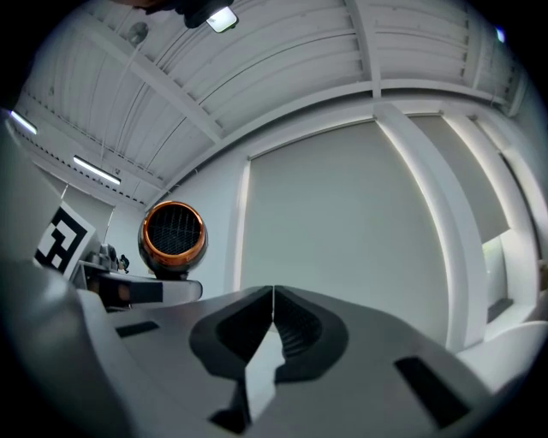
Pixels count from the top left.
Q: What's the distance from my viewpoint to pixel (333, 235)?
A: about 81.7 cm
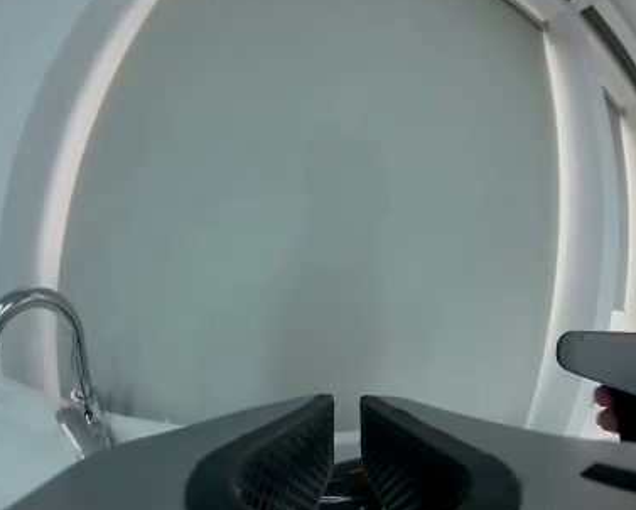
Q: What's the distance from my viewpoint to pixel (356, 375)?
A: about 55.0 cm
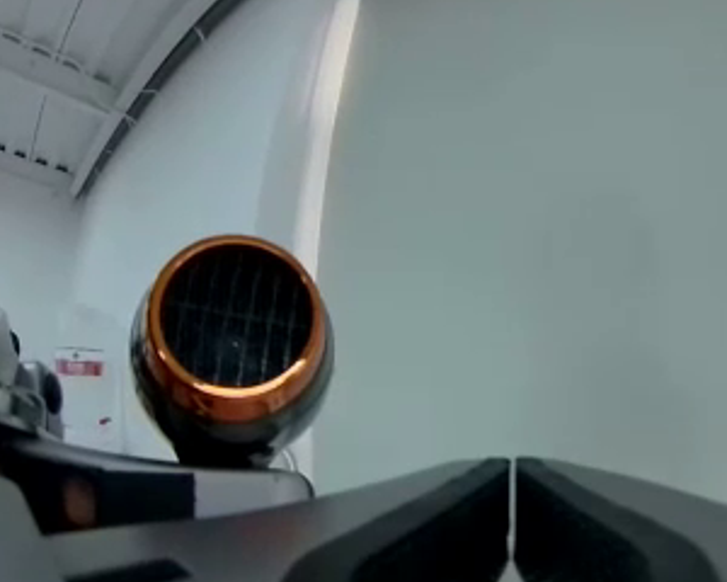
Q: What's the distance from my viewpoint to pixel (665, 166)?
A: about 42.3 cm
